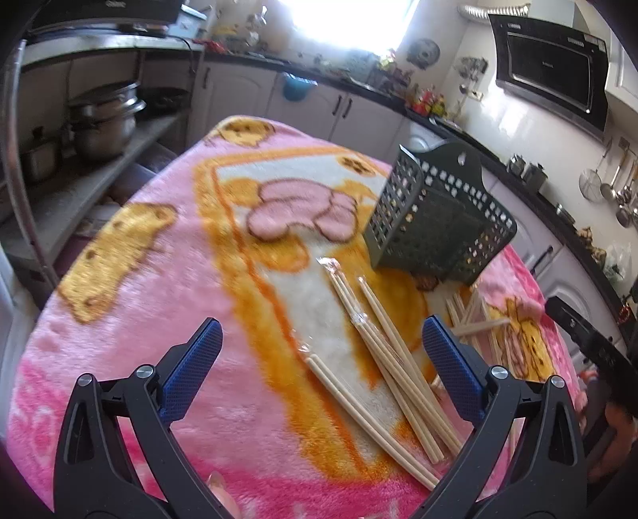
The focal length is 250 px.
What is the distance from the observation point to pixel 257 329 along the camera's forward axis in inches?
6.70

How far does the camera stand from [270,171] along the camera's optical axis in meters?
0.36

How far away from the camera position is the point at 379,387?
0.16m

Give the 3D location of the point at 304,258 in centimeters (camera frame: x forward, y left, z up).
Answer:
(24.2, 1.3, -0.4)

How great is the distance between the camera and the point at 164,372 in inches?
2.51

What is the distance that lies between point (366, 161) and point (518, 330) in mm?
498

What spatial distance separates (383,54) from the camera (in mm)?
1407

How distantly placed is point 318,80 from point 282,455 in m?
1.45

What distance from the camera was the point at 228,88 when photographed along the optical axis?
3.376 feet

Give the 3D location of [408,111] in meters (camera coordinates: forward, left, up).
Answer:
(1.277, -0.560, 0.892)

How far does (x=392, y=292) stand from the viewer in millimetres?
247

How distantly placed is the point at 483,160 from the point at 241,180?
3.247 ft

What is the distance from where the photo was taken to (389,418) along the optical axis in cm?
14.6

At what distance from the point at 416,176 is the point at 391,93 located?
1728 mm

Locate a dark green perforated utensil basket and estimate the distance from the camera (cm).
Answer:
(439, 224), 23.3 cm

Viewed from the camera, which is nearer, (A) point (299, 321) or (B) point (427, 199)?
(A) point (299, 321)

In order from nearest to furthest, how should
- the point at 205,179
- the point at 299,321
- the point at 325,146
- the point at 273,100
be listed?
the point at 299,321, the point at 205,179, the point at 325,146, the point at 273,100

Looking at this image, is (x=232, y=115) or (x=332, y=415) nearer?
(x=332, y=415)

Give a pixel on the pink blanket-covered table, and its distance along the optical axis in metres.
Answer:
[168, 280], 0.170 metres
